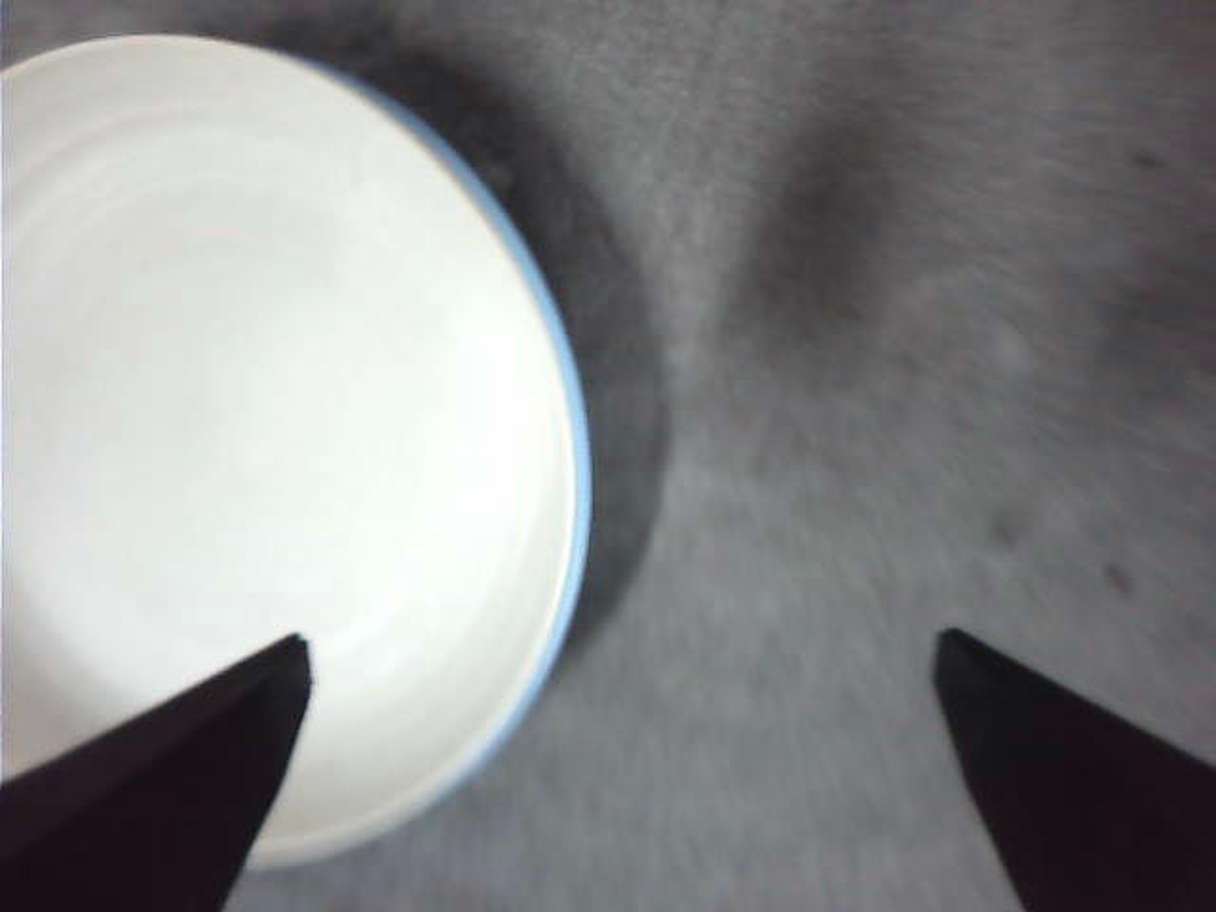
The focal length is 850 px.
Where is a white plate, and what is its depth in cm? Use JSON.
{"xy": [246, 417], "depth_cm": 22.5}
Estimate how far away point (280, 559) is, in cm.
22.9
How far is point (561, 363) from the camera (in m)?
0.18
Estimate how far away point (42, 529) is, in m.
0.25
